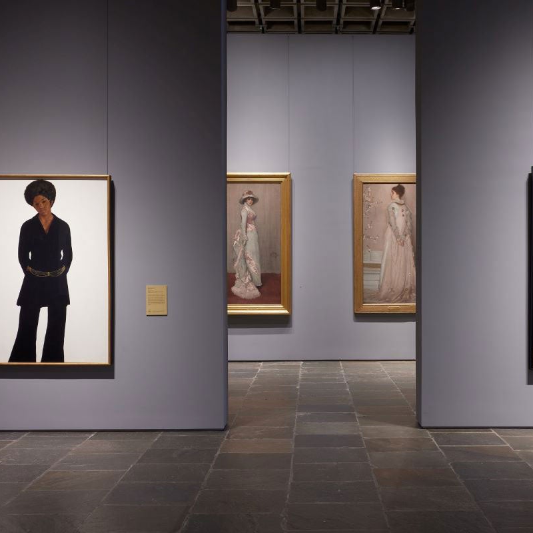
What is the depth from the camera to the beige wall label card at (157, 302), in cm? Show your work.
Edges: (156, 284), (156, 316)
Physical size parallel to the image plane: about 29.7 cm
Apparent size = 316 - 284 = 32 px
Focal length: about 630 px
Distance = focal length * physical size / apparent size = 630 * 29.7 / 32 = 584.7 cm
